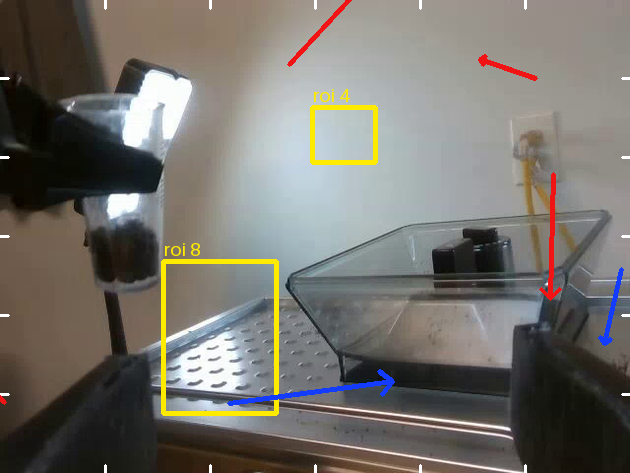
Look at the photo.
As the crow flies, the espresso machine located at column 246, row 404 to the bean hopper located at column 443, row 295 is 4.4 inches.
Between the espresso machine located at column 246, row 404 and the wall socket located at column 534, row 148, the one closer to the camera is the espresso machine.
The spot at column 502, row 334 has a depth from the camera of 10.2 inches.
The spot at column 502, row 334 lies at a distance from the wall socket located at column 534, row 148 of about 33.1 inches.
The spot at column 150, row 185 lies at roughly 13.4 inches from the camera.
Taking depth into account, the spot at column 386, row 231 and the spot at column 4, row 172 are 37.4 inches apart.
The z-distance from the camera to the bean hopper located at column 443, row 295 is 10.4 inches.
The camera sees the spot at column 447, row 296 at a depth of 10.4 inches.
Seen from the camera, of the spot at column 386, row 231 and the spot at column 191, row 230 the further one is the spot at column 191, row 230.
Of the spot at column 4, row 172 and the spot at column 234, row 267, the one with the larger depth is the spot at column 234, row 267.
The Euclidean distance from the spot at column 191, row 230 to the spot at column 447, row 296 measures 48.4 inches.
